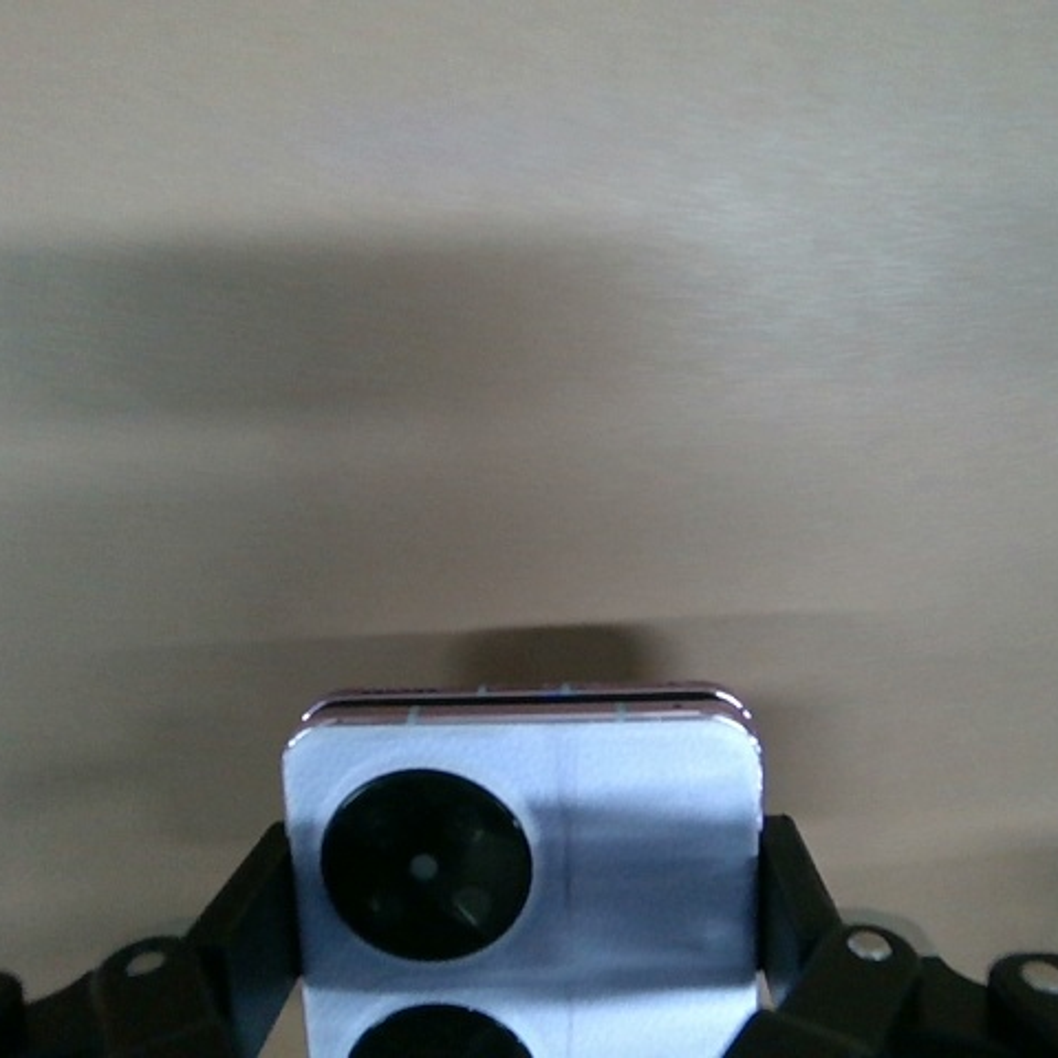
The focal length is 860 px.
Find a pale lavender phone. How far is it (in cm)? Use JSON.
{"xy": [521, 851], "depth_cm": 12.6}
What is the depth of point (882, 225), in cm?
14.8
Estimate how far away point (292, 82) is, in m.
0.138
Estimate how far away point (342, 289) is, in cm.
14.7
